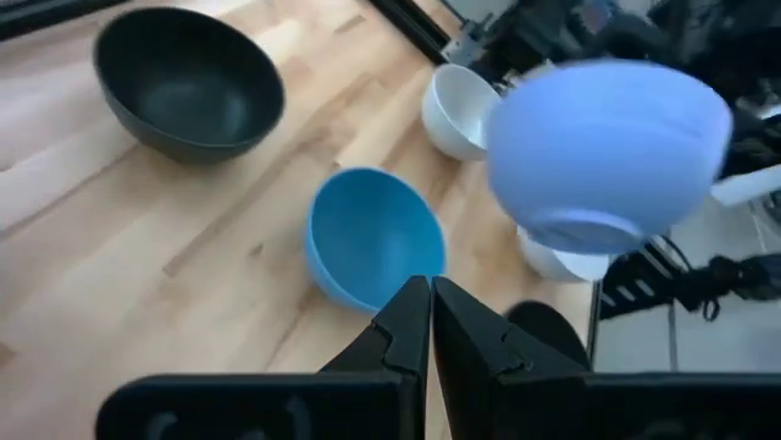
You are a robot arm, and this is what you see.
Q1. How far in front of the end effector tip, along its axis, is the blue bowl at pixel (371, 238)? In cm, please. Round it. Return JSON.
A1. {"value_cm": 30}

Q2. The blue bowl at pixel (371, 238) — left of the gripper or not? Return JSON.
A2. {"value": true}

